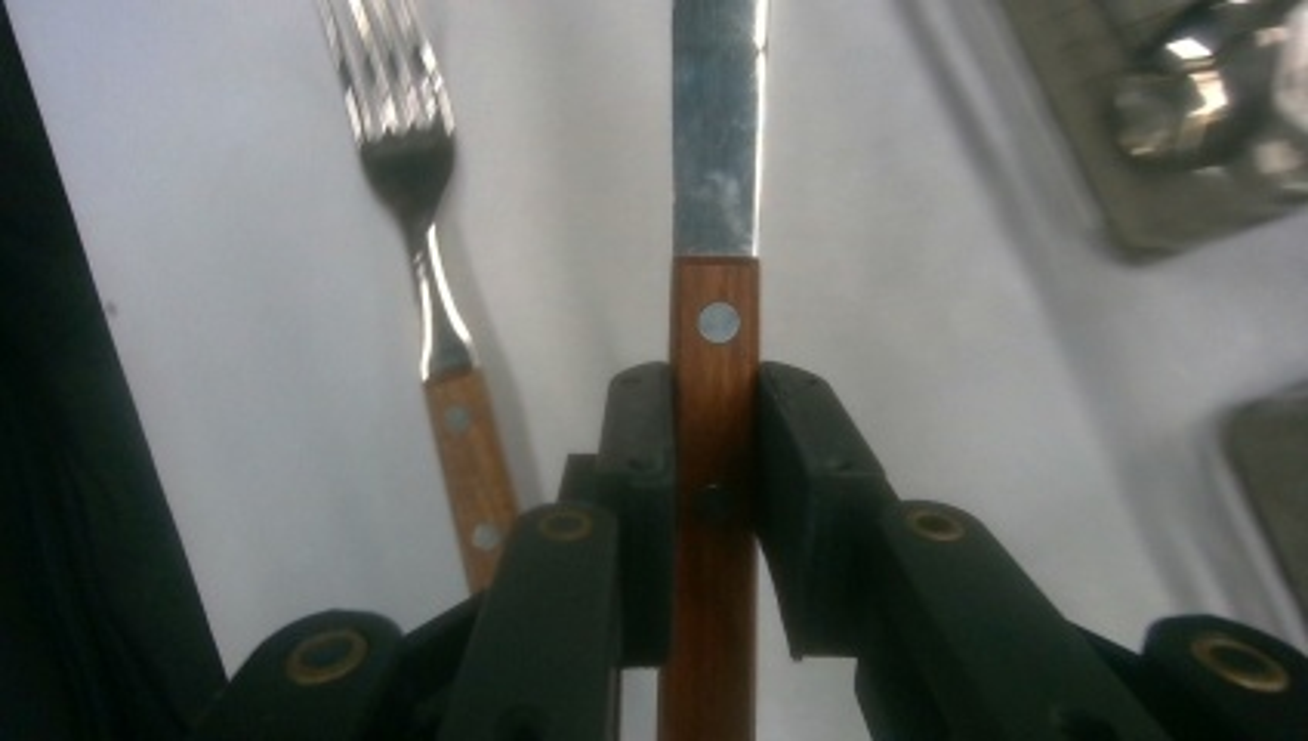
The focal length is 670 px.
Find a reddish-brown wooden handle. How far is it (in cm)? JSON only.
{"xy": [479, 486], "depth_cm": 15.3}
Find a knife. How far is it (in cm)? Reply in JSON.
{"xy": [711, 331], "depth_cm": 8.5}
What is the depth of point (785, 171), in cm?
17.1
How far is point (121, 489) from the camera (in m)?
0.16
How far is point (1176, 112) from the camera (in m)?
0.17
